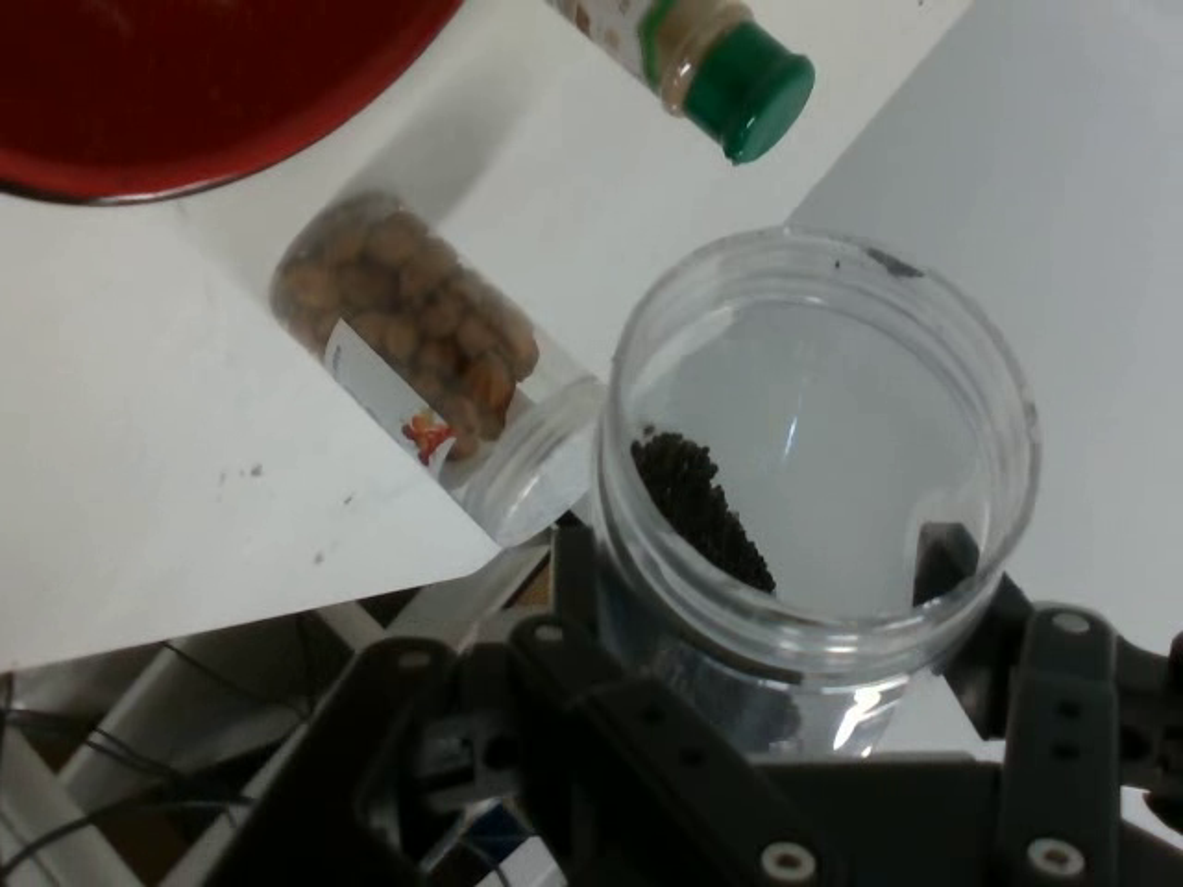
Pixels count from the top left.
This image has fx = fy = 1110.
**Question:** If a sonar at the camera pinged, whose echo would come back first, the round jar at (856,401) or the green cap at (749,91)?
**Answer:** The round jar

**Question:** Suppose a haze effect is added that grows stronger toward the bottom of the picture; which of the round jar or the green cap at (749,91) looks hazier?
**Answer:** The round jar

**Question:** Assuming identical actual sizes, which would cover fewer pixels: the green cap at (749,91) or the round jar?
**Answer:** The green cap

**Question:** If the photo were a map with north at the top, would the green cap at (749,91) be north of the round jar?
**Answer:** Yes

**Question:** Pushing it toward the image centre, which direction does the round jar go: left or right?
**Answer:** Left

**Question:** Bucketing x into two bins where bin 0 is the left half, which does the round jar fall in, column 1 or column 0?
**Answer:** Column 1

